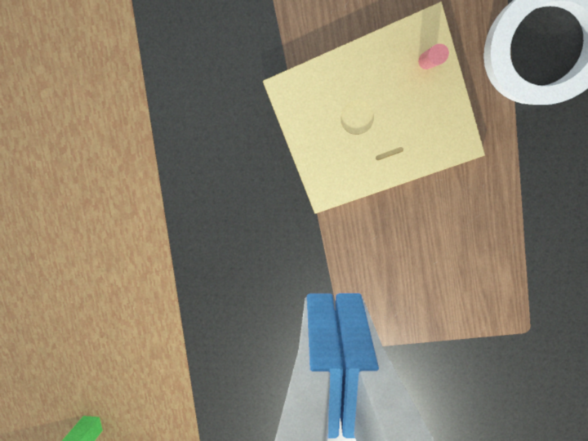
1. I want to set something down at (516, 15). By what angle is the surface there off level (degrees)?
0
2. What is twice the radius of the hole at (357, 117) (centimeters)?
3.7
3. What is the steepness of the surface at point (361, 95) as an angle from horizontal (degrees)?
0
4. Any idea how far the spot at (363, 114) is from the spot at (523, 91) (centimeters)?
15.9
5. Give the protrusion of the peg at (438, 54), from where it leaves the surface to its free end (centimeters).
6.8
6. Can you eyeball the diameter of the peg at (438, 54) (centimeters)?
1.7
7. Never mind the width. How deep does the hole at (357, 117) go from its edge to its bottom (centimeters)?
0.4
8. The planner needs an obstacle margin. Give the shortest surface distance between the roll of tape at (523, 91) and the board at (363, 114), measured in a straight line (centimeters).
2.6
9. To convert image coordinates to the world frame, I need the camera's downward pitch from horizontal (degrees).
71
